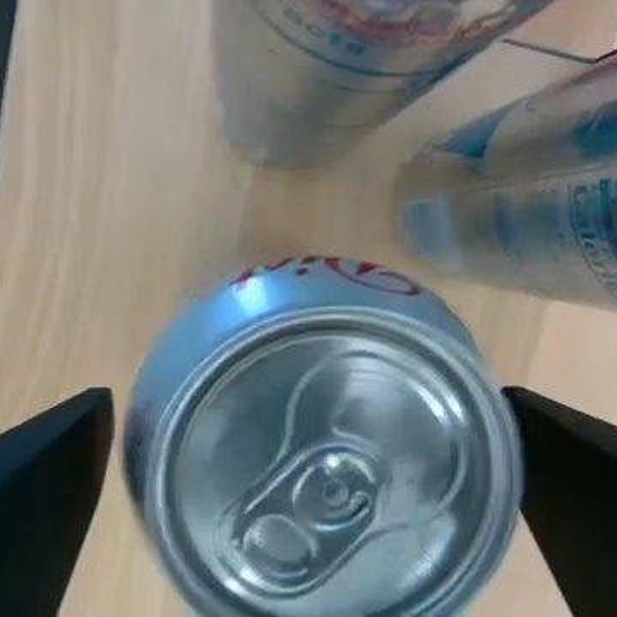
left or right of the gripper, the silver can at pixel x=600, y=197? Right.
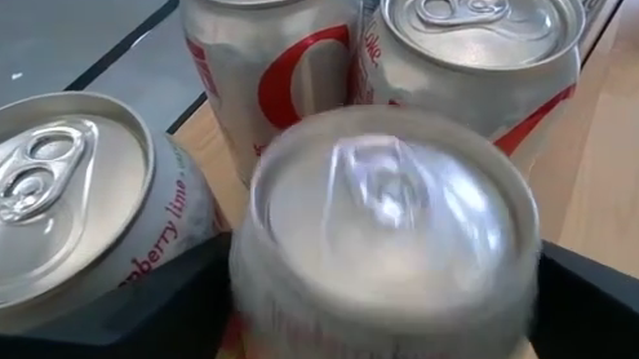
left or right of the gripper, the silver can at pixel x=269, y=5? Left.
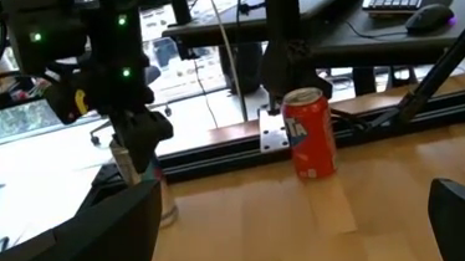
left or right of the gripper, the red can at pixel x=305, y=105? Right.
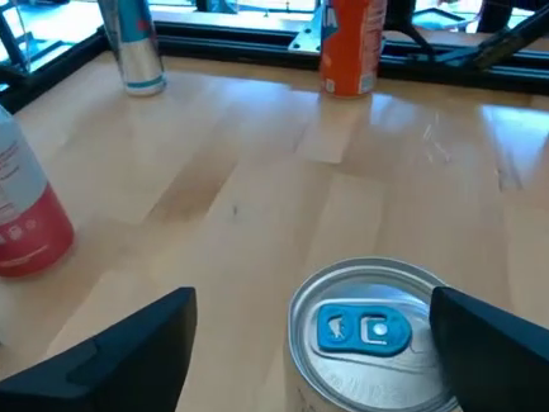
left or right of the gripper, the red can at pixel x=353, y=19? Right.
